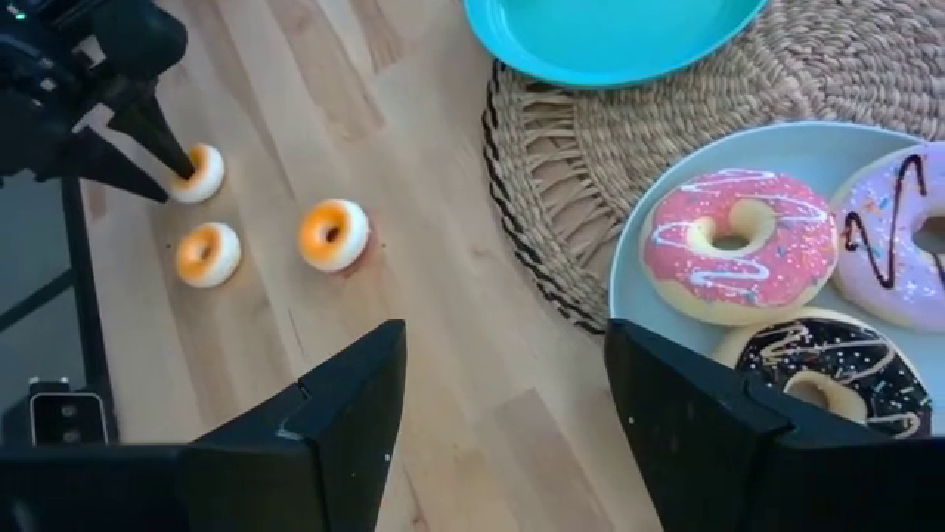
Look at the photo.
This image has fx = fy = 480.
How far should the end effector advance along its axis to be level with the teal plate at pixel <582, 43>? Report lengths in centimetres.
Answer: roughly 25.4 cm
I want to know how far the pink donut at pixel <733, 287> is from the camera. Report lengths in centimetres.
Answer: roughly 20.2 cm
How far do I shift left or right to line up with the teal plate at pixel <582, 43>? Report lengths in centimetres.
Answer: right by 6.4 cm
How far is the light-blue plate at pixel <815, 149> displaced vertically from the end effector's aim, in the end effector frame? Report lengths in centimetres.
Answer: up by 2.4 cm
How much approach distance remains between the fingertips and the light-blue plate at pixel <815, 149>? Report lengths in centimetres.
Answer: roughly 15.4 cm
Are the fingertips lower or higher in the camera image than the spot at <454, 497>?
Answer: higher
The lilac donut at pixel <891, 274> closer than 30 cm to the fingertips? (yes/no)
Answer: yes
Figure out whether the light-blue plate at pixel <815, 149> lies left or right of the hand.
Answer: right
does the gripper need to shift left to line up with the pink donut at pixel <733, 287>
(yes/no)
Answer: no
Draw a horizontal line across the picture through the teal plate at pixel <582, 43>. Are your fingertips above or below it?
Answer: below
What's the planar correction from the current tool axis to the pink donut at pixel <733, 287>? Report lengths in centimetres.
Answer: right by 10.1 cm, down by 2.5 cm
